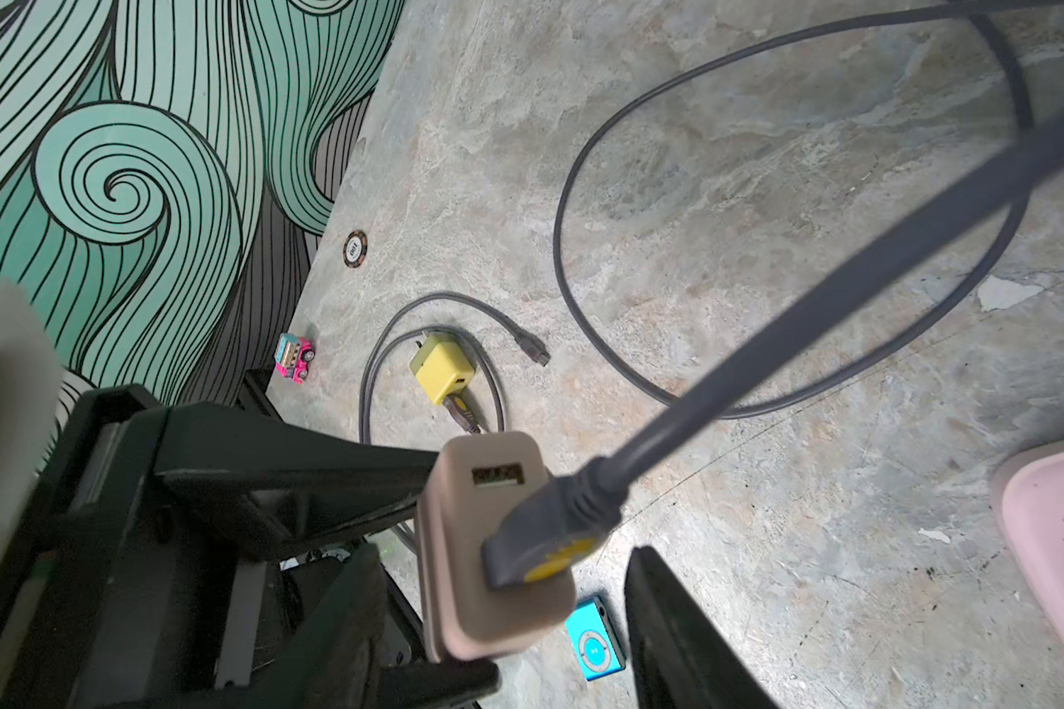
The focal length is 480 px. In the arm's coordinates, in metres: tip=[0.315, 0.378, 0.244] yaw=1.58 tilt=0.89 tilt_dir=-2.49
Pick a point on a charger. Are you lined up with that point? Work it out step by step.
Charger: at (489, 543)
Going straight down, the gripper lands at: (499, 574)
Error right in the picture ≈ -0.002 m
Error up in the picture ≈ 0.005 m
Picture right, in the arm's axes = (cos(yaw), sin(yaw)) = (cos(1.58), sin(1.58)) = (-0.009, 1.000)
Picture up, in the arm's axes = (-sin(yaw), cos(yaw)) = (-1.000, -0.009)
Move = error right × picture right + error up × picture up = -0.002 × (-0.009, 1.000) + 0.005 × (-1.000, -0.009) = (-0.005, -0.002) m
Target = tip + move = (0.315, 0.378) + (-0.005, -0.002) = (0.310, 0.376) m
Length of the move = √((-0.005)² + (-0.002)²) = 0.005 m
Lined up (within 0.02 m)? 0.005 < 0.02, so yes
